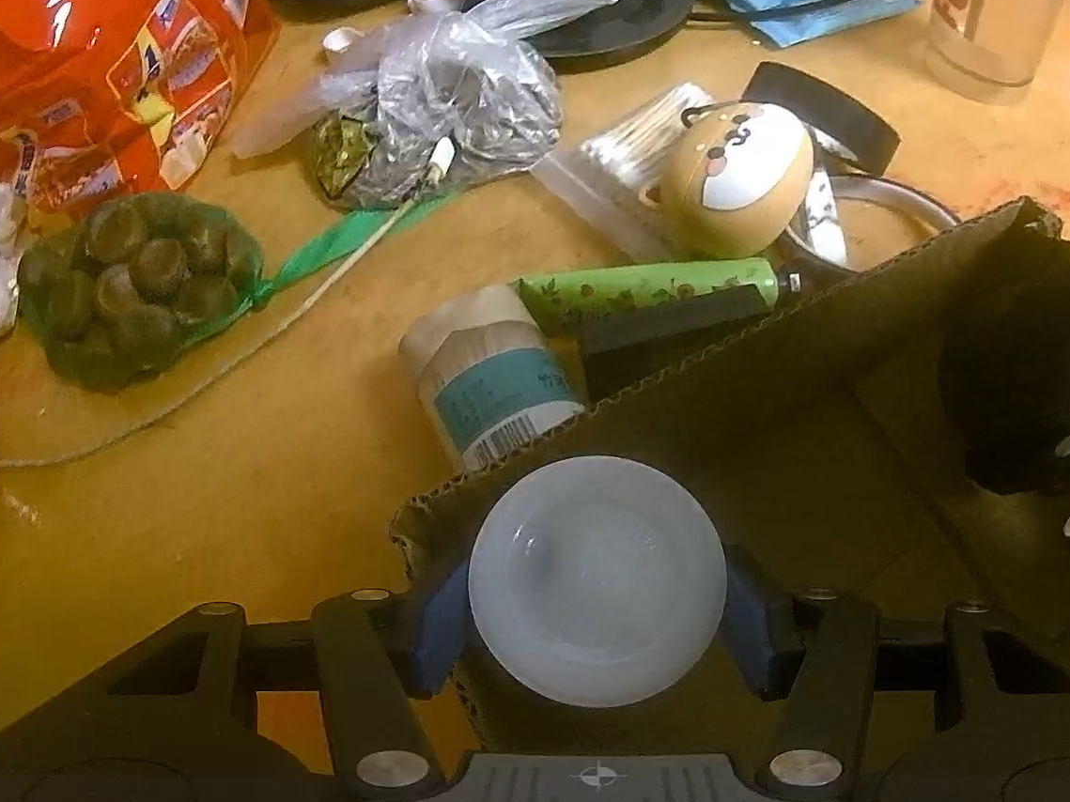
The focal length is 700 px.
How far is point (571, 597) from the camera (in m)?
0.135
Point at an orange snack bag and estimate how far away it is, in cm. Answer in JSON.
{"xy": [78, 30], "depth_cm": 23.2}
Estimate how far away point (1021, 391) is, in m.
0.171
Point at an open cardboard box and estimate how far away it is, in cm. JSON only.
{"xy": [745, 387], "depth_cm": 20.6}
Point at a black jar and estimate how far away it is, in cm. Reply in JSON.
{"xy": [1036, 387], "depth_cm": 16.7}
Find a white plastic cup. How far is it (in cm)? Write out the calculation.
Position in the image: (597, 581)
Opposite edges: (597, 456), (597, 708)
Size in the image = 708 - 456 = 252 px
Actual size ≈ 5.1 cm
Depth = focal length × actual size / size in the image = 700 × 5.1 / 252 = 14.2 cm
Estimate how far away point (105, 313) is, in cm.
26.6
